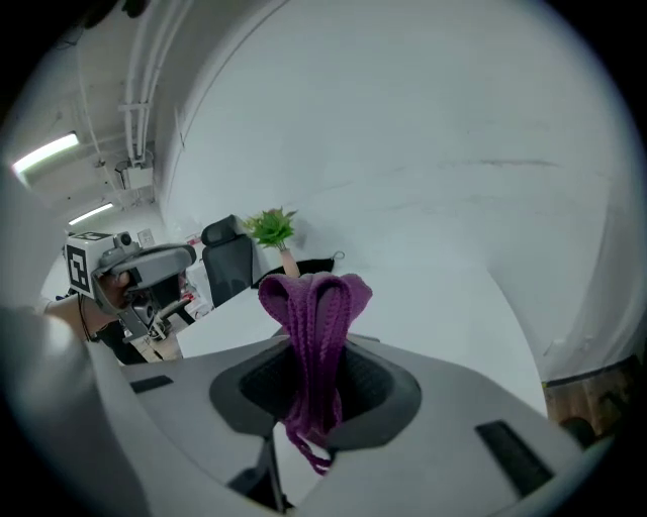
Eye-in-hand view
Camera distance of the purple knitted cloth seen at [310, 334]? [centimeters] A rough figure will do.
Depth: 8 centimeters.
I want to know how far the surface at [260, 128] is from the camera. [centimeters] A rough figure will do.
Its depth is about 56 centimeters.
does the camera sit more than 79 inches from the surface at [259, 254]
Nope.
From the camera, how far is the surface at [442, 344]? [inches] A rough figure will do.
About 8 inches.
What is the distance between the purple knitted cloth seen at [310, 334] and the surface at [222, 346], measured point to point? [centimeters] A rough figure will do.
It comes to 41 centimeters.
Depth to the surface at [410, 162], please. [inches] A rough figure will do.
14 inches from the camera.
